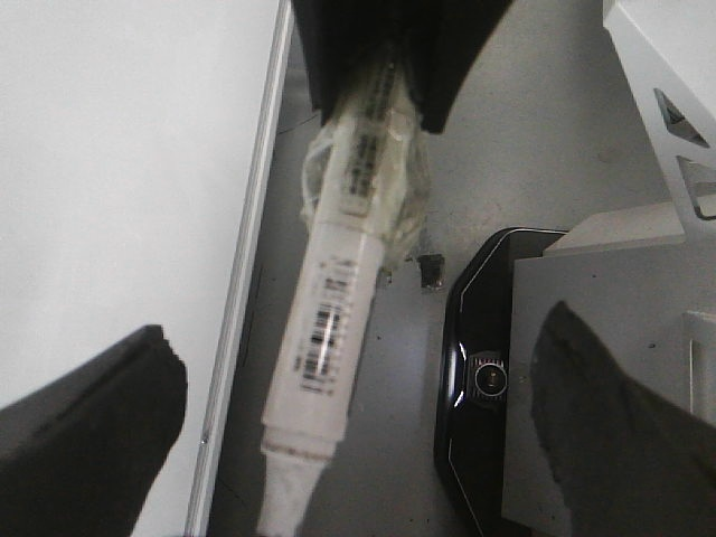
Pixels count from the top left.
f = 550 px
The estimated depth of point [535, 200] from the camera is 110.7 centimeters.
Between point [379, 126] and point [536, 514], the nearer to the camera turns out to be point [379, 126].
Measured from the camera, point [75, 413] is 7.7 centimeters away.
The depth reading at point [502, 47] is 119.0 centimeters.
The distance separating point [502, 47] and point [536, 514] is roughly 91.2 centimeters.
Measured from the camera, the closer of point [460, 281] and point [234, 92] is point [234, 92].
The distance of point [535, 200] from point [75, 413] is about 110.8 centimeters.
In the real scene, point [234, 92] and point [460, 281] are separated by 70.4 centimeters, point to point.
